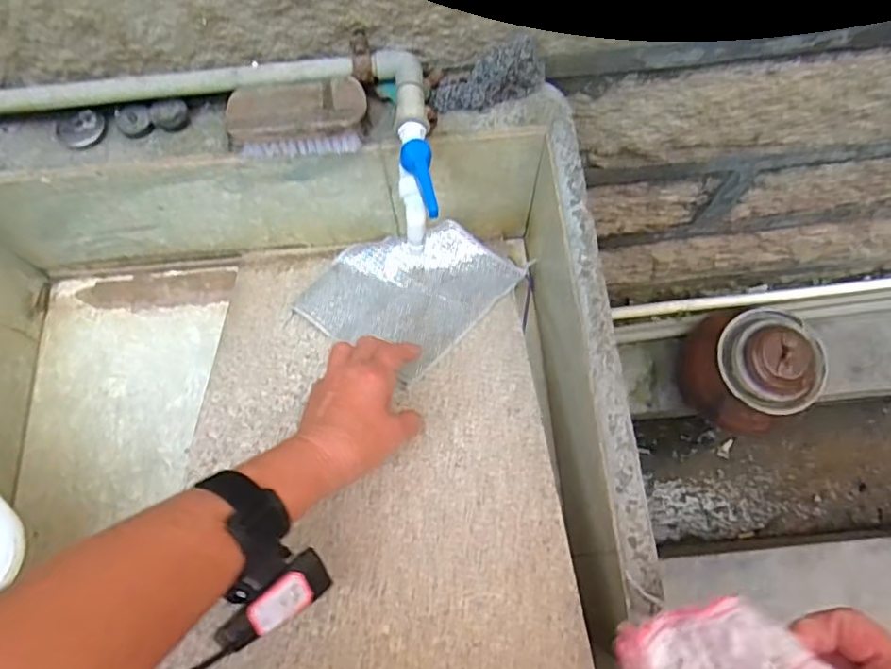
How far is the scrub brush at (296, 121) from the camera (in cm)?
56.9
